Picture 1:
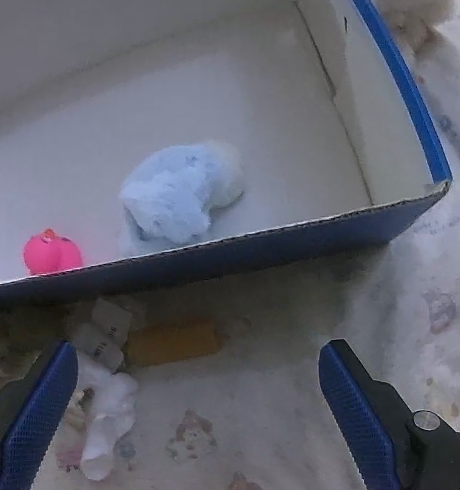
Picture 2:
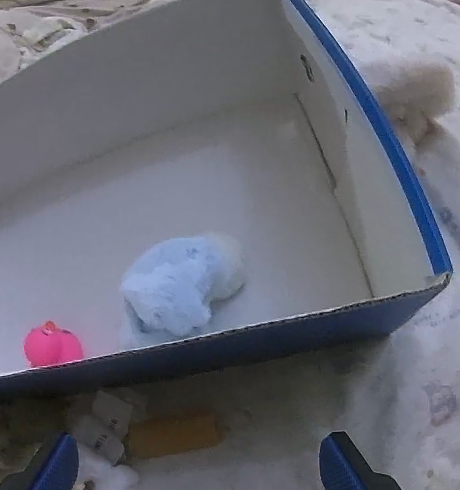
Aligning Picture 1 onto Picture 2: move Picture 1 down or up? down
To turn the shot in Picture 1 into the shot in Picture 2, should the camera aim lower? no
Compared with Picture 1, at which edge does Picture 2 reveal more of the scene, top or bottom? top
